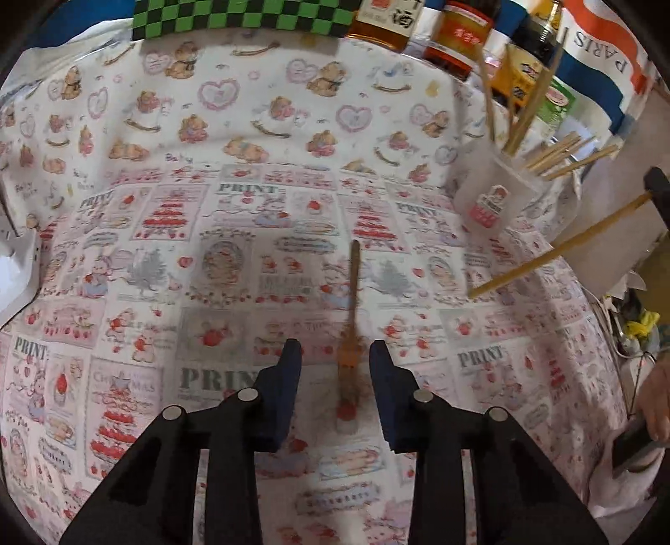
> Could you estimate how far the point at column 393, row 199 is from the camera?
1) 259 mm
2) 104 mm
3) 407 mm
4) 164 mm
1
> Estimate the distance that separates the point at column 278, row 106 and the point at column 277, row 229.
1) 58 mm
2) 83 mm
3) 121 mm
4) 175 mm
3
> I want to know how far the point at column 393, row 199 is from the point at column 203, row 253.
1) 194 mm
2) 116 mm
1
> closer one? the point at column 203, row 253 / the point at column 292, row 492
1) the point at column 203, row 253
2) the point at column 292, row 492
2
> So how far away from us is the point at column 364, row 281 in this picture?
1) 180 mm
2) 360 mm
1
